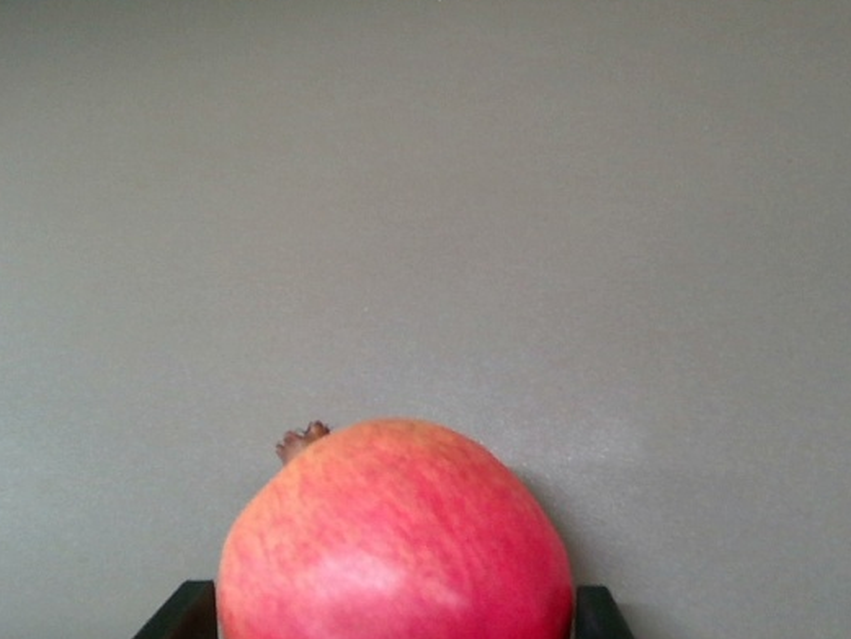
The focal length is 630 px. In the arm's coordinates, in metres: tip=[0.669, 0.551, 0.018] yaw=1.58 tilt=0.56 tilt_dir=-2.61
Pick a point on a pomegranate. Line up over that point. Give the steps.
Pomegranate: pixel (397, 587)
Where the gripper would land: (401, 600)
Error right in the image ≈ 0.017 m
Error up in the image ≈ 0.002 m
Image right, in the arm's axes = (cos(yaw), sin(yaw)) = (cos(1.58), sin(1.58)) = (-0.009, 1.000)
Image up, in the arm's axes = (-sin(yaw), cos(yaw)) = (-1.000, -0.009)
Move = error right · image right + error up · image up = 0.017 · (-0.009, 1.000) + 0.002 · (-1.000, -0.009) = (-0.002, 0.017) m
Target = tip + move = (0.669, 0.551) + (-0.002, 0.017) = (0.667, 0.568) m
Length of the move = √((-0.002)² + 0.017²) = 0.017 m
Lined up before moving (within 0.02 m)? 0.017 < 0.02, so yes
